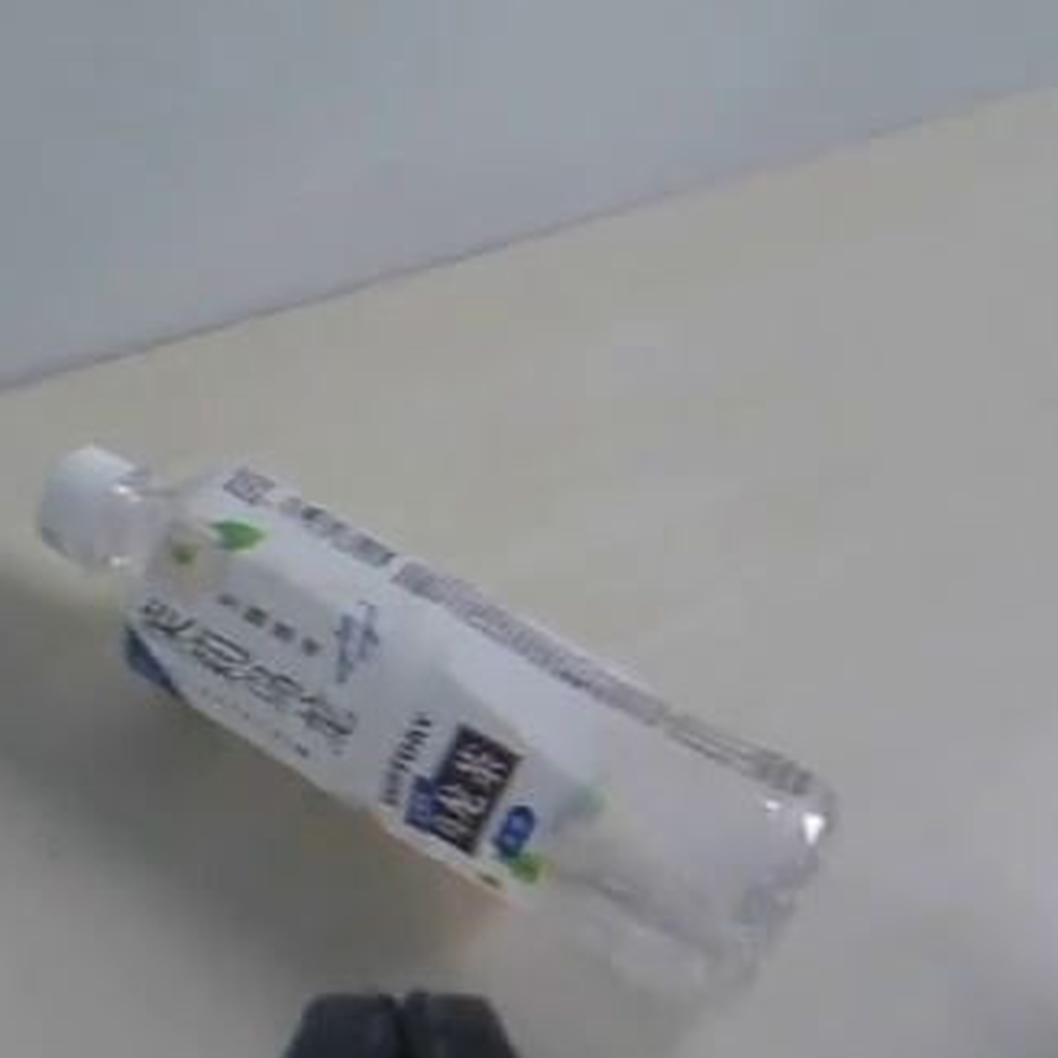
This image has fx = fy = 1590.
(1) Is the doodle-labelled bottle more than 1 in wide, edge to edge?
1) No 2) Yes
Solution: 2
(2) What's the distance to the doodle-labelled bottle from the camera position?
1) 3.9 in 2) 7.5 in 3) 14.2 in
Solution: 3
